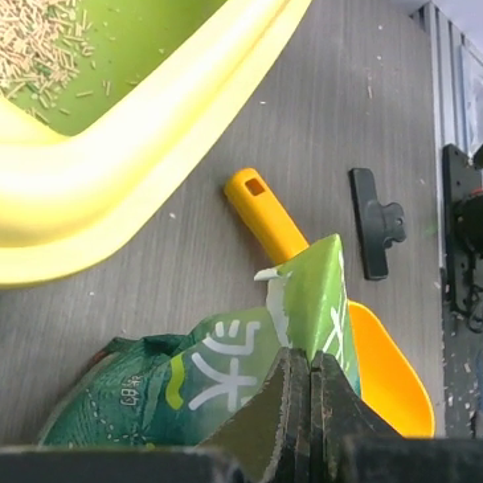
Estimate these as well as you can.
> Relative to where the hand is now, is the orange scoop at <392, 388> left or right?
right
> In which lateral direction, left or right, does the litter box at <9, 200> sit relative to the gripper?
left
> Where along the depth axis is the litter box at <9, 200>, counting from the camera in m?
0.161 meters
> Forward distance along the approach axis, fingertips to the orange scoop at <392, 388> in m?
0.103 meters
